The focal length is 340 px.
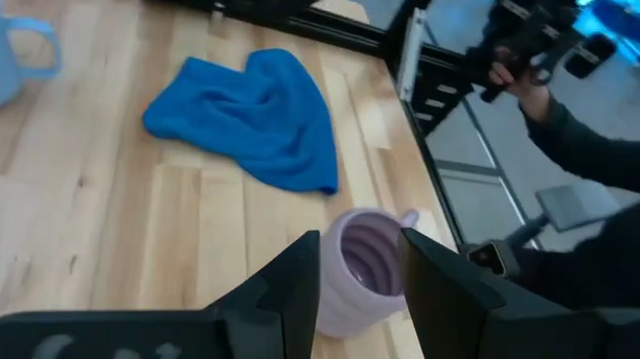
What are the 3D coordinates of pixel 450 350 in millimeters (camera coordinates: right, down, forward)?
(28, 36, 70)

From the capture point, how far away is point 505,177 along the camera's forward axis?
7.459 feet

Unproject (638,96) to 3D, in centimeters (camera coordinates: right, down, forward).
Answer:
(340.7, -89.0, 354.0)

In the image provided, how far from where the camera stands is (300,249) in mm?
88

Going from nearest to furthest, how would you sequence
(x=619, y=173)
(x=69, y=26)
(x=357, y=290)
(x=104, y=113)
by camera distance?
(x=357, y=290)
(x=104, y=113)
(x=69, y=26)
(x=619, y=173)

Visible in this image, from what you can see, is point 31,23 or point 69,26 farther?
point 69,26

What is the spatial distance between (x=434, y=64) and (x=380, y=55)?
0.407ft

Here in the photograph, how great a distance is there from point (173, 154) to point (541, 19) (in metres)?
0.590

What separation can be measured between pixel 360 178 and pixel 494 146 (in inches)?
92.80

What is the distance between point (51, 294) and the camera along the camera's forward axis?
0.830 ft

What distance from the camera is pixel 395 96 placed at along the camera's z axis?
597mm

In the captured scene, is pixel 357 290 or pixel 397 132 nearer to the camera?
pixel 357 290

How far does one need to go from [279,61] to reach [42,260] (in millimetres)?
370

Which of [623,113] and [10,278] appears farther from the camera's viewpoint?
[623,113]

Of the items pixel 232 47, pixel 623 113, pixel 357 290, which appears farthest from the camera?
pixel 623 113

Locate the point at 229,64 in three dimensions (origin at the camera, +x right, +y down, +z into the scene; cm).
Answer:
(-12.6, -16.1, 47.8)

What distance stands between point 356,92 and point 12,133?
43.0 centimetres

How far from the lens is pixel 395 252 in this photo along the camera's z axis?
28.4 centimetres

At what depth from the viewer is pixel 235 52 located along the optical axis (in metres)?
0.496

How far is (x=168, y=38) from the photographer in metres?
0.460

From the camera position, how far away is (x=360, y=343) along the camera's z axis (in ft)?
1.050

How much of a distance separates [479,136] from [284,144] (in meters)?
2.384

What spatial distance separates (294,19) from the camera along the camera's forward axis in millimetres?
579
